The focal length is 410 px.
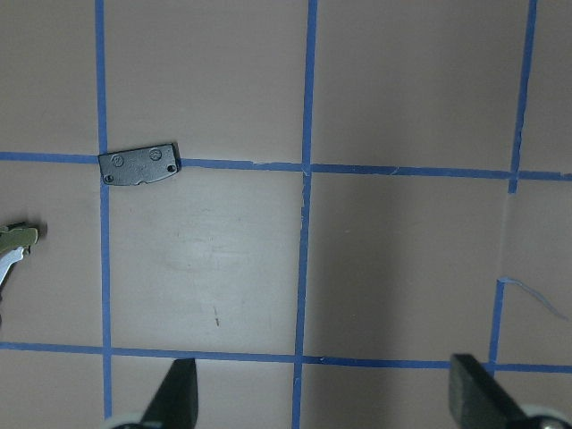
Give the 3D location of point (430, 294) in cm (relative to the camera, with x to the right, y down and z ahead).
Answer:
(17.3, 9.6, 50.7)

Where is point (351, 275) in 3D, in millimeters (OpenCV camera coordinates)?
(77, 73, 505)

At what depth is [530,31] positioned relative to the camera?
463 millimetres

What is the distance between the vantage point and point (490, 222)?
1.618ft

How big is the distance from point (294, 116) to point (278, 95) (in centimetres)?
3.0

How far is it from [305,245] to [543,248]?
11.27 inches

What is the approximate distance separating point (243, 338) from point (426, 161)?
309mm

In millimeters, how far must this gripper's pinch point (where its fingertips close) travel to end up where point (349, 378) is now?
397

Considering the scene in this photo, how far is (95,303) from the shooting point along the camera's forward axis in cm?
51.5

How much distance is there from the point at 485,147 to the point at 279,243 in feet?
0.874

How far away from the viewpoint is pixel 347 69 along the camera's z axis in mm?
471

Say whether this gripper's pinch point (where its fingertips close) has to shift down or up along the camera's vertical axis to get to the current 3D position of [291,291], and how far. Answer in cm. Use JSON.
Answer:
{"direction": "down", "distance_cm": 3.5}

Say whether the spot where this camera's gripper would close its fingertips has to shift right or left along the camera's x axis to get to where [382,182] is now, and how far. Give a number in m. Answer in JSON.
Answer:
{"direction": "right", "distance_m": 0.098}

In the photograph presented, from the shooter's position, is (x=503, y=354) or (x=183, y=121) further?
(x=503, y=354)

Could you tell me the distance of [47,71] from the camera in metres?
0.477

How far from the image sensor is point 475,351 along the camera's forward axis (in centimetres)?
51.6

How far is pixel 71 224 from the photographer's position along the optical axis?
0.502 metres

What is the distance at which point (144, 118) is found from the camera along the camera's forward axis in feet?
1.584

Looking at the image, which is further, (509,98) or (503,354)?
(503,354)

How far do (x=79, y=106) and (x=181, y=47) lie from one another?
0.452 feet

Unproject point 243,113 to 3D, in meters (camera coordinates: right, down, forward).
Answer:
(-0.052, -0.119, 0.480)

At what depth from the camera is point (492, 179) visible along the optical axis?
19.14 inches

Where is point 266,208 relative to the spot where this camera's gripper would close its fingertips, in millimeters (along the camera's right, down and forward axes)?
(-38, -66, 335)

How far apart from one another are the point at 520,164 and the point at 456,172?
7.5 cm
